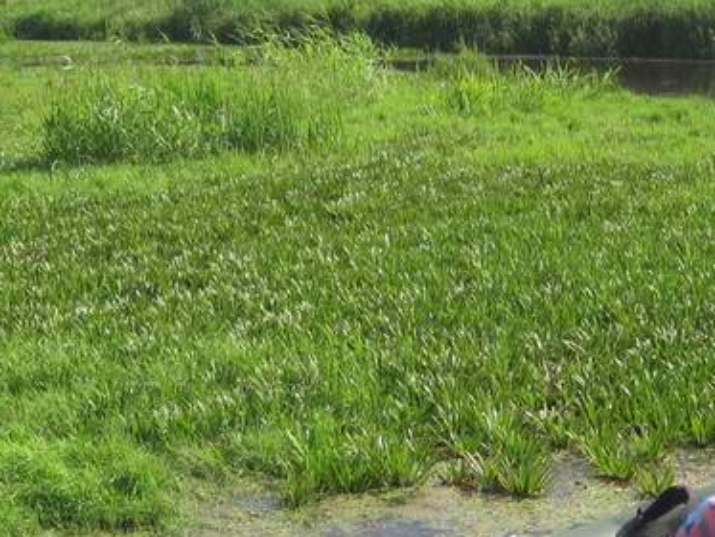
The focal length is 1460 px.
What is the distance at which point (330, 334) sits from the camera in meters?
7.50

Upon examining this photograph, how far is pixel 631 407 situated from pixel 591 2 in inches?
971

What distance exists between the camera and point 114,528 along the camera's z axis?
5480mm

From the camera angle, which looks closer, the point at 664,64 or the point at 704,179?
the point at 704,179

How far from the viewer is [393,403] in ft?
21.4

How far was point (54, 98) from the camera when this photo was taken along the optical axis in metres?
15.7

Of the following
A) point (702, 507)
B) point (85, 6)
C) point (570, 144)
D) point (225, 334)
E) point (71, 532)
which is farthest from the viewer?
point (85, 6)

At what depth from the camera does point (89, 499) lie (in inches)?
220

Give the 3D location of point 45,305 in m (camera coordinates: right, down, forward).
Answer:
(-1.76, 0.21, 8.17)

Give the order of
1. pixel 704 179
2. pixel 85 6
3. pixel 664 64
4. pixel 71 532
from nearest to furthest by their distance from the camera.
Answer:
pixel 71 532 < pixel 704 179 < pixel 664 64 < pixel 85 6

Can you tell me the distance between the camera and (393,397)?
6604mm

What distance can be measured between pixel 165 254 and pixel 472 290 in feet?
7.26

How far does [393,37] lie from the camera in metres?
32.5

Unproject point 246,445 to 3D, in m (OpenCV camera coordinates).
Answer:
(-0.47, 0.75, 6.12)

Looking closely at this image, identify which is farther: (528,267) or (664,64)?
(664,64)

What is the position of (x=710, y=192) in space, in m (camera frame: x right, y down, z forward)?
(2.59, -0.55, 10.96)

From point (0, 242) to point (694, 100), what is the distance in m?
10.7

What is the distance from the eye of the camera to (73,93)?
1521cm

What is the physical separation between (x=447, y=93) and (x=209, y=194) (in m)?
6.24

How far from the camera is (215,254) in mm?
9319

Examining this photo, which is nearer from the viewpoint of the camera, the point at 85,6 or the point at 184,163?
the point at 184,163

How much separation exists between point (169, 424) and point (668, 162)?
7.32 metres

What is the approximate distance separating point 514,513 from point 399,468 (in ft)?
1.71
